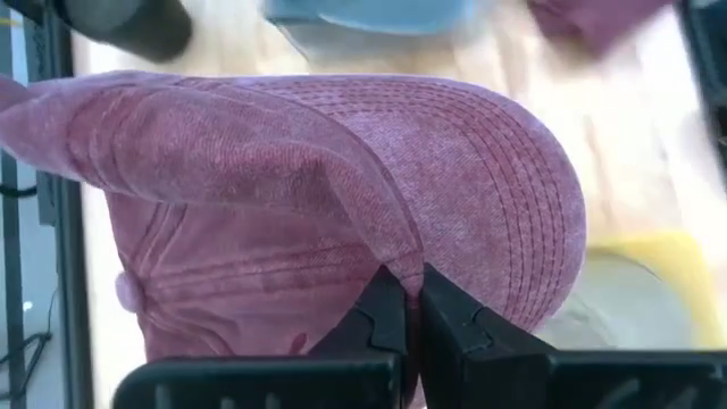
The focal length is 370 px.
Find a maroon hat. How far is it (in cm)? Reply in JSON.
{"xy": [284, 181], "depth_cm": 11.0}
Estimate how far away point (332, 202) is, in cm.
11.0
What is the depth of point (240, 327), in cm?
14.3
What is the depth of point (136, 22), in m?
0.376
